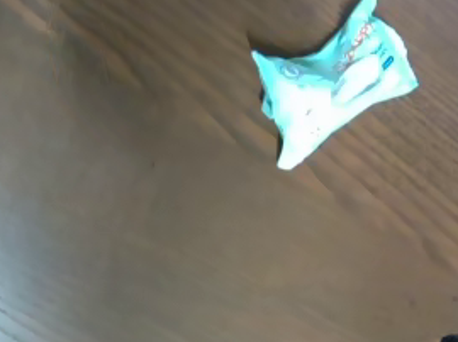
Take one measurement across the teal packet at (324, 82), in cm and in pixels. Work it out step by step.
Real size ≈ 10.4 cm
Endpoints: (264, 113), (402, 44)
Apparent size = √((402 - 264)² + (113 - 44)²) = 154 px
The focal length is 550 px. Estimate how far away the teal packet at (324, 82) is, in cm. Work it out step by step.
Distance from the camera = focal length · real size / apparent size = 550 · 10.4 / 154 = 37.1 cm
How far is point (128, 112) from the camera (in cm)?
36.3
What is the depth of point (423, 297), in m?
0.415
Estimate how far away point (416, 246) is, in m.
0.414
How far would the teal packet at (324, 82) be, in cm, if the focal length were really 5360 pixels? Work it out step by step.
Distance from the camera = focal length · real size / apparent size = 5360 · 10.4 / 154 = 362.0 cm
